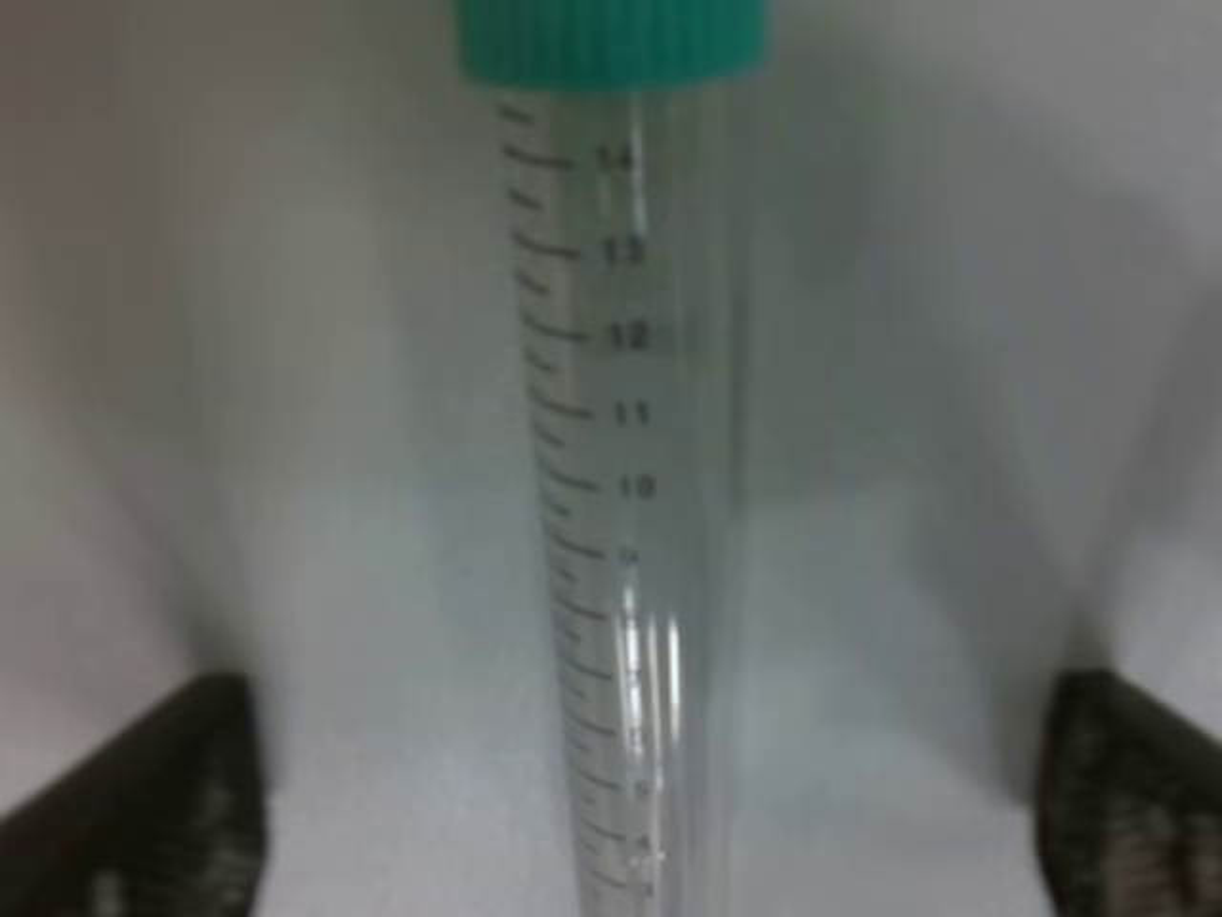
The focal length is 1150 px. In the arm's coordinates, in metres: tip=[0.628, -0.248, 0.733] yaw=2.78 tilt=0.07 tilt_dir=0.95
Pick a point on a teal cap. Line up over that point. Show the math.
Teal cap: pixel (611, 39)
Going straight down, the gripper lands at: (651, 761)
Error right in the picture ≈ -0.003 m
Error up in the picture ≈ 0.071 m
Picture right, in the arm's axes = (cos(yaw), sin(yaw)) = (cos(2.78), sin(2.78)) = (-0.935, 0.354)
Picture up, in the arm's axes = (-sin(yaw), cos(yaw)) = (-0.354, -0.935)
Move = error right · picture right + error up · picture up = -0.003 · (-0.935, 0.354) + 0.071 · (-0.354, -0.935) = (-0.022, -0.067) m
Target = tip + move = (0.628, -0.248) + (-0.022, -0.067) = (0.606, -0.315) m
Distance to move = √((-0.022)² + (-0.067)²) = 0.071 m
Lined up already (within 0.02 m)? 0.071 ≥ 0.02, so no
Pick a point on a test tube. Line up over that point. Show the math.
Test tube: pixel (611, 537)
Going straight down, the gripper lands at: (651, 761)
Error right in the picture ≈ -0.003 m
Error up in the picture ≈ 0.029 m
Picture right, in the arm's axes = (cos(yaw), sin(yaw)) = (cos(2.78), sin(2.78)) = (-0.935, 0.354)
Picture up, in the arm's axes = (-sin(yaw), cos(yaw)) = (-0.354, -0.935)
Move = error right · picture right + error up · picture up = -0.003 · (-0.935, 0.354) + 0.029 · (-0.354, -0.935) = (-0.007, -0.028) m
Target = tip + move = (0.628, -0.248) + (-0.007, -0.028) = (0.621, -0.276) m
Distance to move = √((-0.007)² + (-0.028)²) = 0.029 m
Lined up already (within 0.02 m)? 0.029 ≥ 0.02, so no
